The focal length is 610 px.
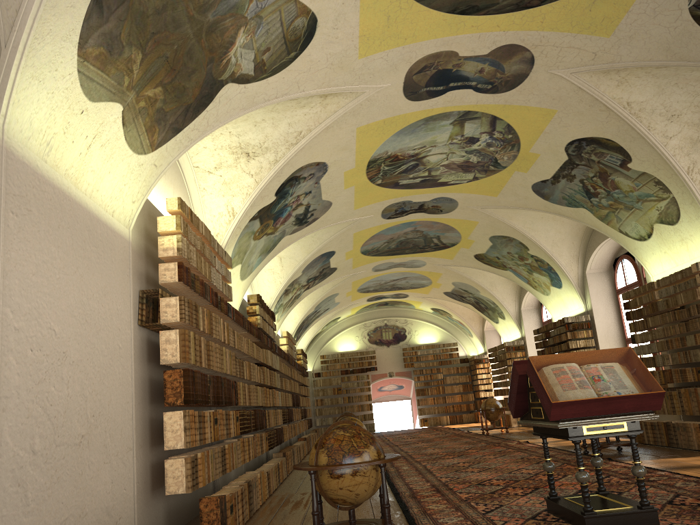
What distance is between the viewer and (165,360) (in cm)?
826

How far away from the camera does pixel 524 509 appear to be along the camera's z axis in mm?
8132

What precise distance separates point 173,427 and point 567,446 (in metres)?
11.9

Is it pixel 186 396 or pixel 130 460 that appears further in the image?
pixel 186 396

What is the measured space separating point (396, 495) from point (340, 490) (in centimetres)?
405

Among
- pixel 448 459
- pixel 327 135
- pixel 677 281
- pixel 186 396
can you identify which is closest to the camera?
pixel 186 396

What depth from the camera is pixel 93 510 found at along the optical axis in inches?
245

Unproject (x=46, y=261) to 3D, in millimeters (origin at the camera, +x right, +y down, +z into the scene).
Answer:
(-2858, -124, 5701)

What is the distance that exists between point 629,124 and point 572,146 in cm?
171

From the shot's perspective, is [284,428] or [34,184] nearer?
[34,184]

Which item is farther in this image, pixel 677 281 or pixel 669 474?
pixel 677 281

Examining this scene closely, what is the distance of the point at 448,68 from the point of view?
440 inches

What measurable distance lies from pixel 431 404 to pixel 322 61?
29.3m

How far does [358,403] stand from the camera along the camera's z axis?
37041 millimetres

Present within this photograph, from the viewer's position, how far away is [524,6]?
957 centimetres

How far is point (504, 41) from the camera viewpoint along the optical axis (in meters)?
10.5

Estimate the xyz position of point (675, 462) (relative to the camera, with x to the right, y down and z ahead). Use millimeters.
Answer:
(6098, 3516, 11346)

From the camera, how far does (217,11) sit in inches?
283

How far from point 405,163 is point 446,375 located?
24.3m

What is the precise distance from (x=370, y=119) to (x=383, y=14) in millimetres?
3366

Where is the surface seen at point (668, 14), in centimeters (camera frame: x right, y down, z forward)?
(491, -401, 935)

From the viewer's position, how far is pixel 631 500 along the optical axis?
712cm

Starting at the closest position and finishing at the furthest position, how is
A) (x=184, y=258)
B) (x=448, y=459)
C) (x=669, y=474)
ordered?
(x=184, y=258), (x=669, y=474), (x=448, y=459)
